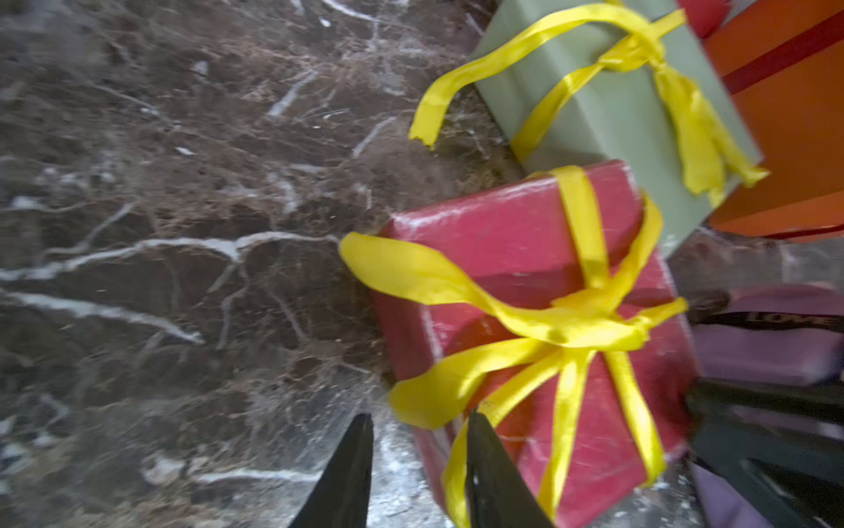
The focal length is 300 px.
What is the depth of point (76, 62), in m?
0.156
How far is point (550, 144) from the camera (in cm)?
19.0
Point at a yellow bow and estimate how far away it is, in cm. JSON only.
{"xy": [564, 332], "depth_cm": 10.5}
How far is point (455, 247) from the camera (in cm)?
11.4
